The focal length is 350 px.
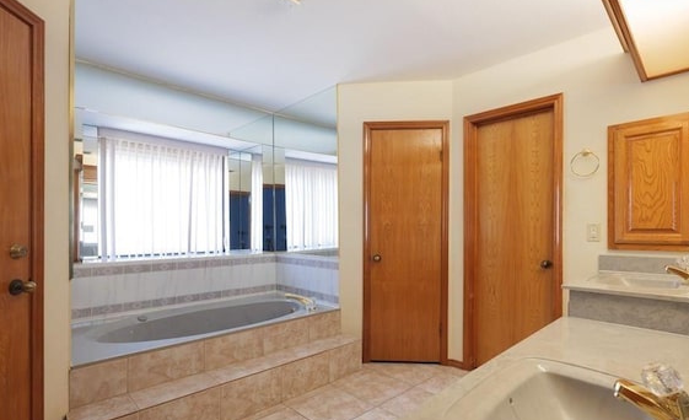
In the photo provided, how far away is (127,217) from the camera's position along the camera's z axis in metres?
2.94

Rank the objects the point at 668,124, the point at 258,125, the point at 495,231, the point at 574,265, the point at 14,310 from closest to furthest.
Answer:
the point at 14,310 < the point at 668,124 < the point at 574,265 < the point at 495,231 < the point at 258,125

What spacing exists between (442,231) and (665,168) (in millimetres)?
1381

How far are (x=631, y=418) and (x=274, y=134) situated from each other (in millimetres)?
3442

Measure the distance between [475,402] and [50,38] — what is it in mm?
2108

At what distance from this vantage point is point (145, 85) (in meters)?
2.90

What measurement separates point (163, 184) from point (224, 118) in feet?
2.66

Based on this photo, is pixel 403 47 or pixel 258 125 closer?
pixel 403 47

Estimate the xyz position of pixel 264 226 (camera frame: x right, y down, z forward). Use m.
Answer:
(-0.82, 0.17, 3.71)

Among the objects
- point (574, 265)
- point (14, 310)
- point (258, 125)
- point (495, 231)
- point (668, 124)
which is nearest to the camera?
point (14, 310)

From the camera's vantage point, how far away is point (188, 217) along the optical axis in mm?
3321

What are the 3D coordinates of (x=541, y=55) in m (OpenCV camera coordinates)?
(1.29, -1.01, 2.23)

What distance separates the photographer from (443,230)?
8.90ft

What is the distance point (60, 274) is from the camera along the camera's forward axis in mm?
1646

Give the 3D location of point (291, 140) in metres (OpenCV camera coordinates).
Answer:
(-0.52, -0.70, 3.57)

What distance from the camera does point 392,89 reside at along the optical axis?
283 centimetres

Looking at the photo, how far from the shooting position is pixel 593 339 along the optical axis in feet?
3.51

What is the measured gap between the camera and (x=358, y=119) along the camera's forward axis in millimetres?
2876

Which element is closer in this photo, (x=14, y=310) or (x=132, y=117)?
(x=14, y=310)

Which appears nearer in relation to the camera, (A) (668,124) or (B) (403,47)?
(A) (668,124)

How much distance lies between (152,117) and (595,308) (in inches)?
126

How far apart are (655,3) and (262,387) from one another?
2616mm

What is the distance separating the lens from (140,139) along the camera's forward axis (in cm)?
305
